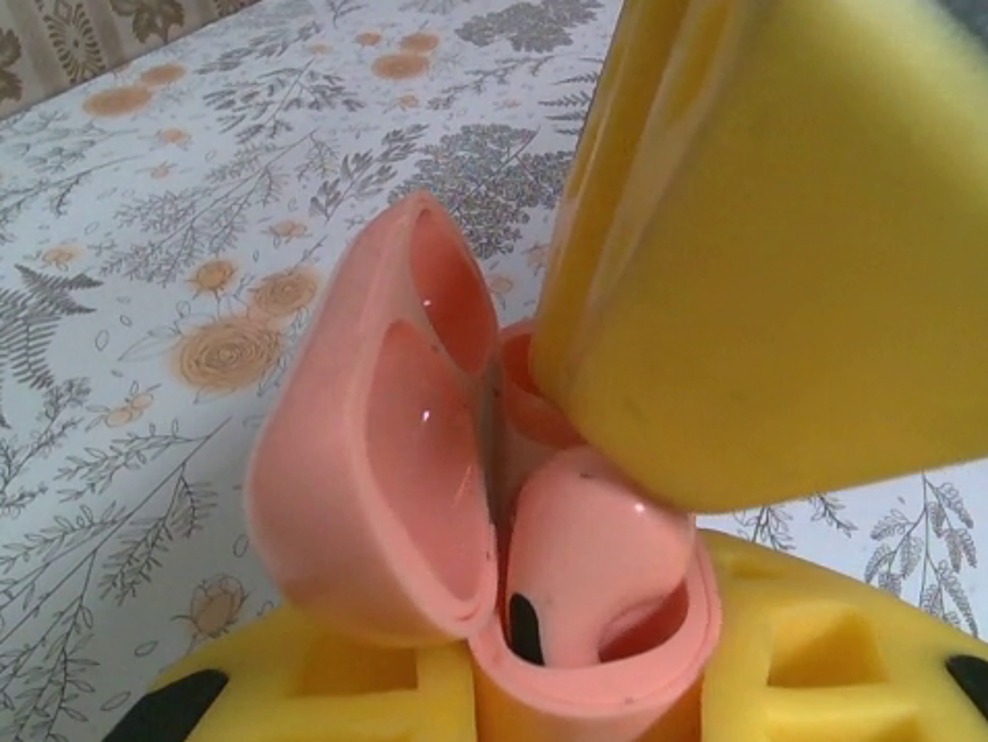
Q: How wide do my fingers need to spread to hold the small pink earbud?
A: 0.5 inches
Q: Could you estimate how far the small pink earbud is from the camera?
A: 2.5 inches
